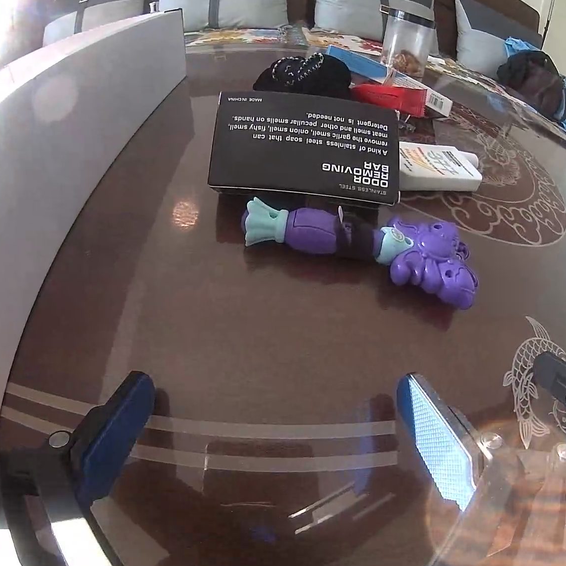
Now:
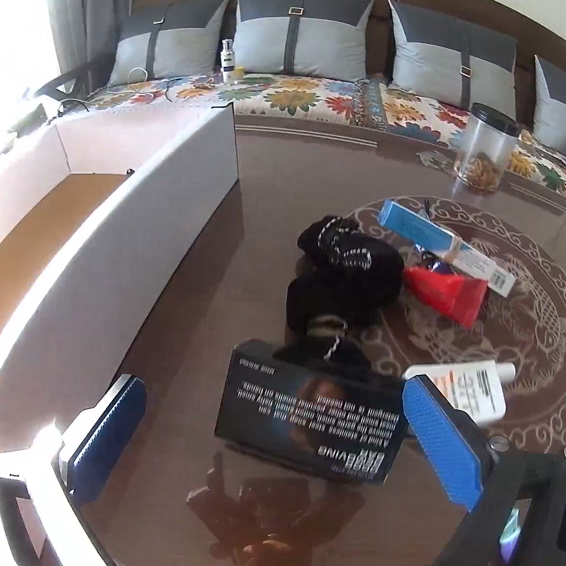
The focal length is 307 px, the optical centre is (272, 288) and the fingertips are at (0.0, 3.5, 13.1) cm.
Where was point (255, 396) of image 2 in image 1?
[247, 124]
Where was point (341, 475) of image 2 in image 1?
[353, 194]
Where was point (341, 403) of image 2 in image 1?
[330, 117]
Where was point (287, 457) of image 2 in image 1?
[292, 187]
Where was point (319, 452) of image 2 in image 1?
[324, 169]
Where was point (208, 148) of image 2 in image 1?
[165, 36]
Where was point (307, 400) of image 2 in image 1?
[298, 119]
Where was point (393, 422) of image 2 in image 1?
[384, 131]
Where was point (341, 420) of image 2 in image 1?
[335, 133]
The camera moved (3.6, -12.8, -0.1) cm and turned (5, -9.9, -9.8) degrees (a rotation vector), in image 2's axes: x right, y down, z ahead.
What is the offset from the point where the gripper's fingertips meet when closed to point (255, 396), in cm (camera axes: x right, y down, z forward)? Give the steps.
Same point in image 1: (247, 124)
Lens distortion: too large to triangulate
Estimated depth ≈ 15.2 cm
Right of the camera ≈ -0.9 cm
Down from the camera ≈ 5.5 cm
From the fingertips = (right, down, depth) - fingertips = (-0.9, 5.5, 15.2) - (0.0, 3.5, 13.1) = (-0.9, 2.0, 2.1) cm
Between the fingers? no
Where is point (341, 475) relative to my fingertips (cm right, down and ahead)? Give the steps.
Same point in image 1: (353, 194)
Lens distortion: too large to triangulate
Estimated depth ≈ 14.3 cm
Right of the camera ≈ 3.8 cm
Down from the camera ≈ 10.2 cm
From the fingertips = (right, down, depth) - fingertips = (3.8, 10.2, 14.3) - (0.0, 3.5, 13.1) = (3.8, 6.7, 1.2) cm
Between the fingers? no
